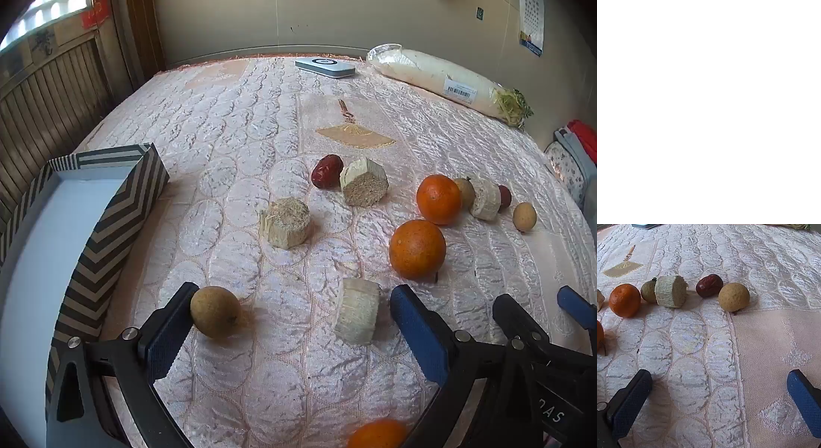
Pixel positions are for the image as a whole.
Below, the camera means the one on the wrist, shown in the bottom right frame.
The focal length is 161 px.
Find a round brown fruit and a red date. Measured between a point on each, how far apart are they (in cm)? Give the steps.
Round brown fruit: pixel (734, 297), depth ≈ 13.3 cm
Red date: pixel (709, 288), depth ≈ 15.2 cm
Difference across the image ≈ 2.5 cm
Depth difference = 15.2 - 13.3 = 1.9 cm
Total distance = sqrt(difference across the image^2 + depth difference^2) = sqrt(2.5^2 + 1.9^2) = 3.1 cm
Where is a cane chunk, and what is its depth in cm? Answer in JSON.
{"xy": [671, 291], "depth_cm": 13.3}
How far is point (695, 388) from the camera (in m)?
0.107
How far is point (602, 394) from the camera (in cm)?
9.9
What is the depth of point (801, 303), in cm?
15.3
